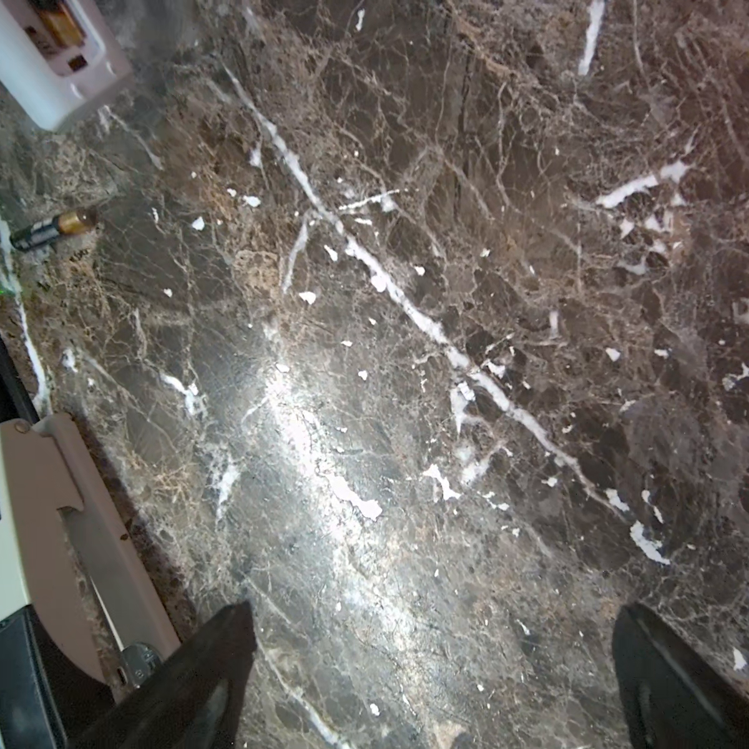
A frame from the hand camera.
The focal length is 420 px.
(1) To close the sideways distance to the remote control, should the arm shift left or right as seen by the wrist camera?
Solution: Left.
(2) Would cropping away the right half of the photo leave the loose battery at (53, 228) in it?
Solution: Yes.
